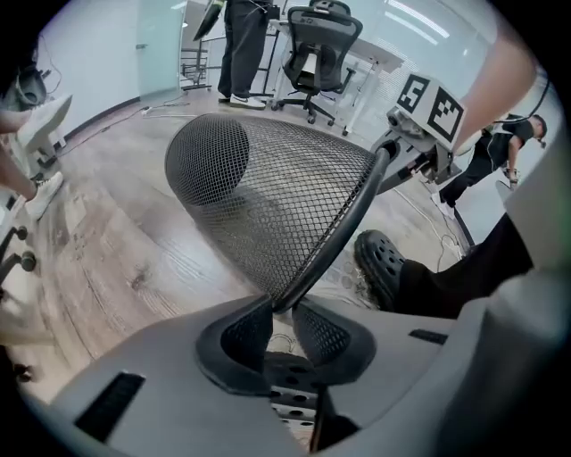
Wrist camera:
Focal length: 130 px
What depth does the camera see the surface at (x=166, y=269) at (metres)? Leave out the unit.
0.196
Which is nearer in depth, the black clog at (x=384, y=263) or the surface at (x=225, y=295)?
surface at (x=225, y=295)
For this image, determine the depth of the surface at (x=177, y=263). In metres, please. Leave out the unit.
0.208
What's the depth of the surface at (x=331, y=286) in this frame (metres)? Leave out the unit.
0.257
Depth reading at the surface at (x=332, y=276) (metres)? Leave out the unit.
0.270
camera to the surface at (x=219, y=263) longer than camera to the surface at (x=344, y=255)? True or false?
false
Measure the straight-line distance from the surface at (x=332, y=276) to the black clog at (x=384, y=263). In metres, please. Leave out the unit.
0.117
